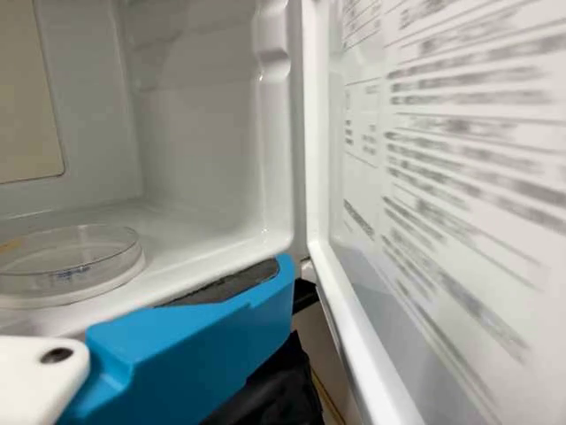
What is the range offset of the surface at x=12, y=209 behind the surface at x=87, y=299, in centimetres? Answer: 13.5
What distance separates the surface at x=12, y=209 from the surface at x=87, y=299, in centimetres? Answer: 19.6
